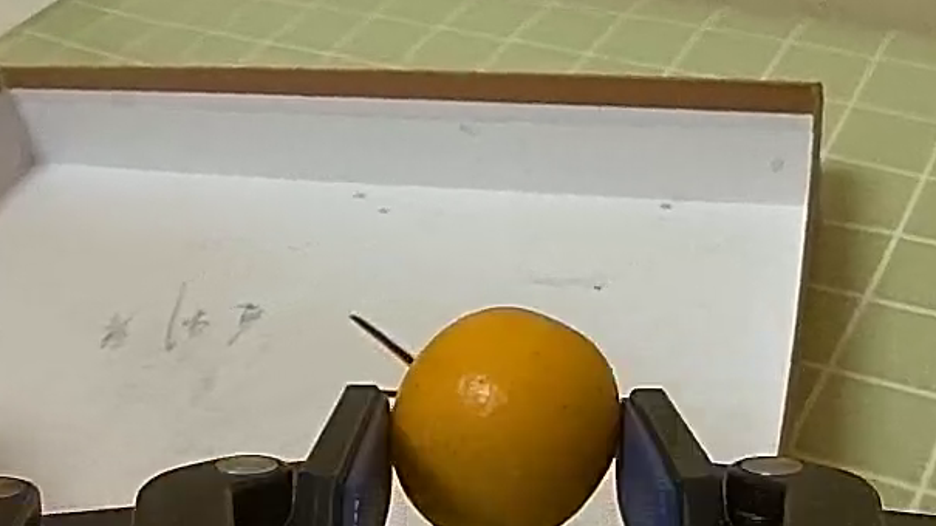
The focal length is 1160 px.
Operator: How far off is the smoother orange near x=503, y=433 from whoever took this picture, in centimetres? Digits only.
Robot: 13.0
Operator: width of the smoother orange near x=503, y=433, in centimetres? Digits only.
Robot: 2.9
